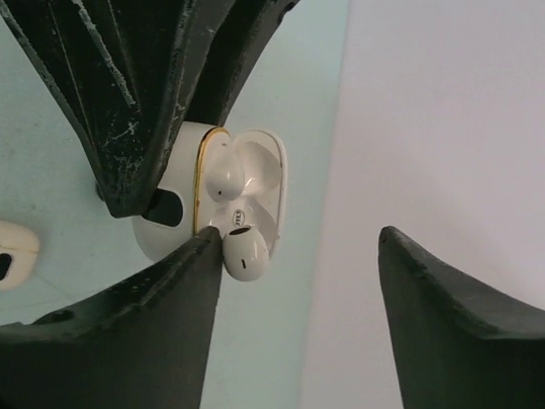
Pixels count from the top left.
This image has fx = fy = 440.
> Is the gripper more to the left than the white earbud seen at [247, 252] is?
nope
